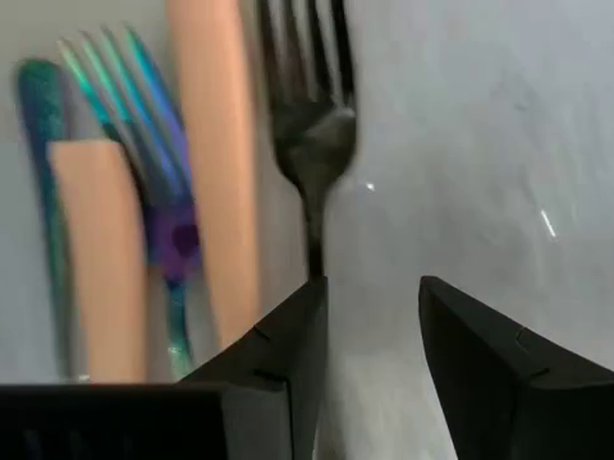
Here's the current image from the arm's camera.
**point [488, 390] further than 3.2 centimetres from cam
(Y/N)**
Y

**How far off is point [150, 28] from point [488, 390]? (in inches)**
5.2 inches

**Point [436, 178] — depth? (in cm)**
11.0 centimetres

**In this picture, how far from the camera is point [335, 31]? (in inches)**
4.4 inches

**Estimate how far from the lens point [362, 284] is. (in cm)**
11.7 centimetres

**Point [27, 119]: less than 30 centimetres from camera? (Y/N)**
Y

